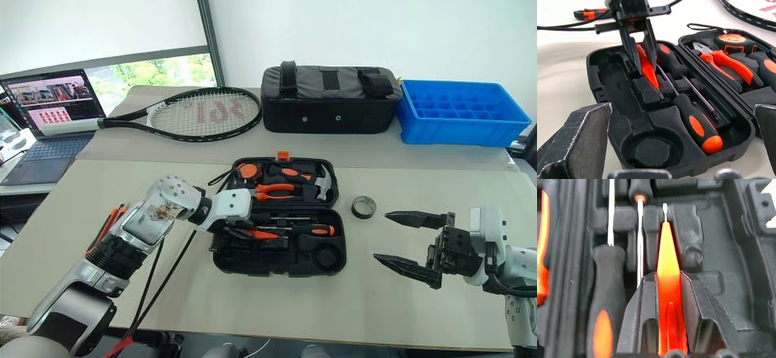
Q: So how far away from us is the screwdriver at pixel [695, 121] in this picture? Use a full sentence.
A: Along the camera's viewing axis, the screwdriver at pixel [695, 121] is 24.0 cm out.
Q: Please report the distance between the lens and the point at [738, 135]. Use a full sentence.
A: The range from the camera to the point at [738, 135] is 23.7 cm.
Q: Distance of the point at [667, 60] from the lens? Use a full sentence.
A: The depth at the point at [667, 60] is 34.1 cm.
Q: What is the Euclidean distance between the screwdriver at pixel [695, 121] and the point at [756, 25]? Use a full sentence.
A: The point at [756, 25] lies at a distance from the screwdriver at pixel [695, 121] of about 39.5 cm.
